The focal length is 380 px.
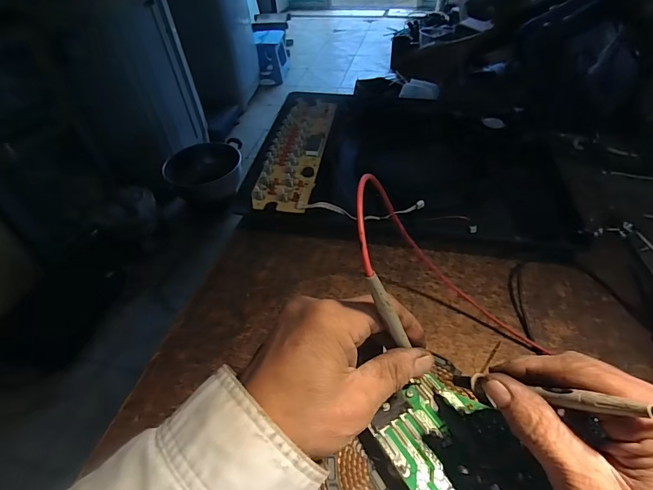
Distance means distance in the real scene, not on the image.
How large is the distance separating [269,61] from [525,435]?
2.72 m

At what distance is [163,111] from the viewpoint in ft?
5.17

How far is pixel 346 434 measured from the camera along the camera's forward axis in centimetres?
20.5

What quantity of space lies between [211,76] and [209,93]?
0.08 metres

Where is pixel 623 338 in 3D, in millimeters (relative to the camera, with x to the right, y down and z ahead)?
(263, 83, 341)

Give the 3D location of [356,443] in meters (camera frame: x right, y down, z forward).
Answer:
(0.021, 0.141, 0.274)

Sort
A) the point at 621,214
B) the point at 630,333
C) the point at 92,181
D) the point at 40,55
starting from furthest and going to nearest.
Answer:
the point at 92,181 → the point at 40,55 → the point at 621,214 → the point at 630,333

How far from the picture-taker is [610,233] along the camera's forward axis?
1.385 ft

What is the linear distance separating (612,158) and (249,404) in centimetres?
56.3

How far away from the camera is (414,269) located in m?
0.40

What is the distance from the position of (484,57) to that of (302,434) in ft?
6.32

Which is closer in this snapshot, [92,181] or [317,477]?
[317,477]

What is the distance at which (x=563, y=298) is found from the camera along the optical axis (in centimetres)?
37.3

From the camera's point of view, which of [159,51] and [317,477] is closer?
[317,477]

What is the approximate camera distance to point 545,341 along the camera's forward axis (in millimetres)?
342

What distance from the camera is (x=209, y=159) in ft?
5.44

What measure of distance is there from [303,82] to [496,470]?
2662 mm

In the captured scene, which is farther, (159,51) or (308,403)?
(159,51)

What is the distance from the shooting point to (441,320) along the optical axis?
35.7 cm

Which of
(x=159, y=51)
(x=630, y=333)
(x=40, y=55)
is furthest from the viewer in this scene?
(x=159, y=51)

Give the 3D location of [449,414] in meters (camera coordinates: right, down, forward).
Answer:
(0.084, 0.117, 0.265)

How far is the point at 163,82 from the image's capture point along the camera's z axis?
1.57 metres

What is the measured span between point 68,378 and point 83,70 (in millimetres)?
986
